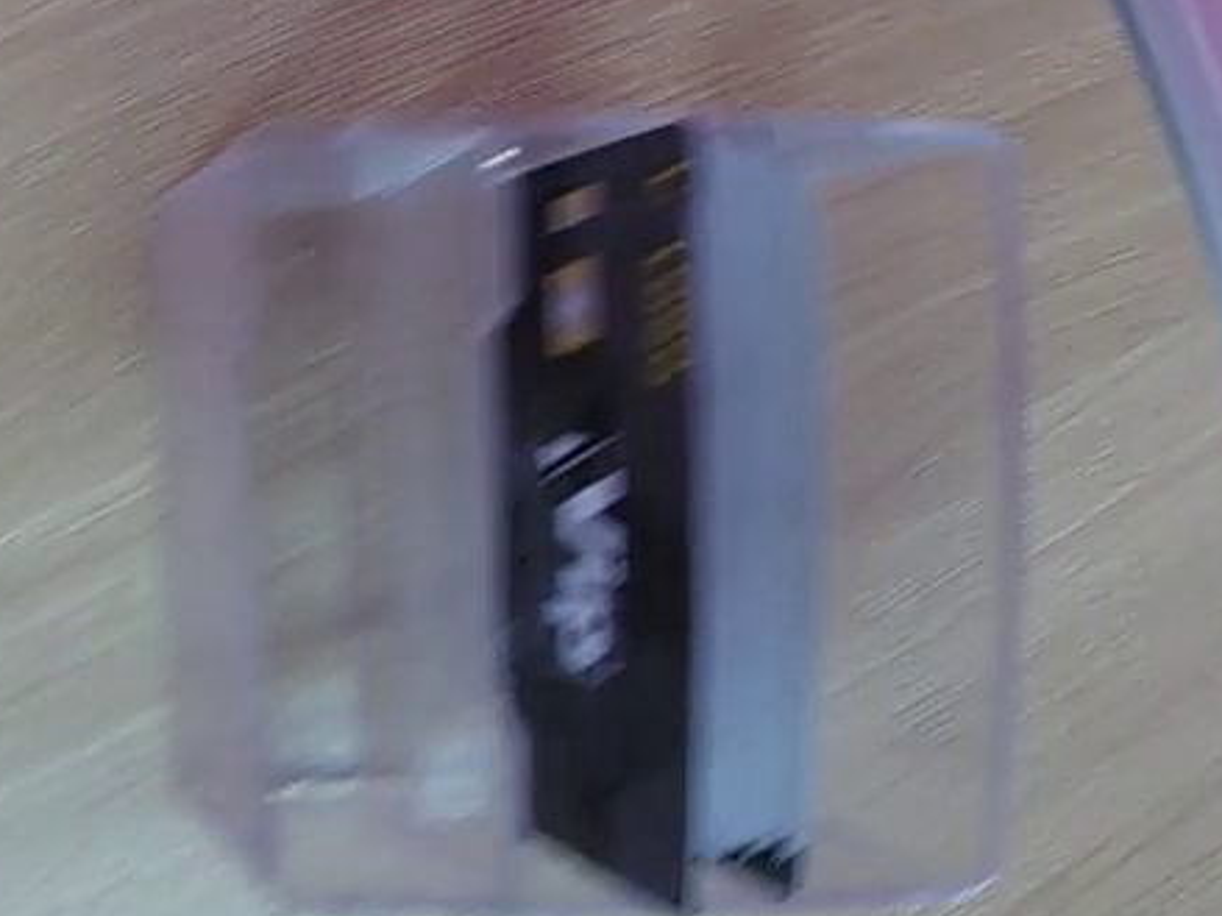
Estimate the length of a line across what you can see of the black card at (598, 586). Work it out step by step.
Physical size ~ 9.3 cm
Edge pixels: (598, 148), (598, 864)
Size in pixels = 864 - 148 = 716 px
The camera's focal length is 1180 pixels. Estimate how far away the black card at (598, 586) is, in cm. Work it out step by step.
Distance from the camera = focal length * physical size / size in pixels = 1180 * 9.3 / 716 = 15.3 cm
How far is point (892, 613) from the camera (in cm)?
20.6
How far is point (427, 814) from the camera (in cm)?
20.2
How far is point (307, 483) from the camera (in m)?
0.19
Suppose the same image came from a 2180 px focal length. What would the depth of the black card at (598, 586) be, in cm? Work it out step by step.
Distance from the camera = focal length * physical size / size in pixels = 2180 * 9.3 / 716 = 28.3 cm
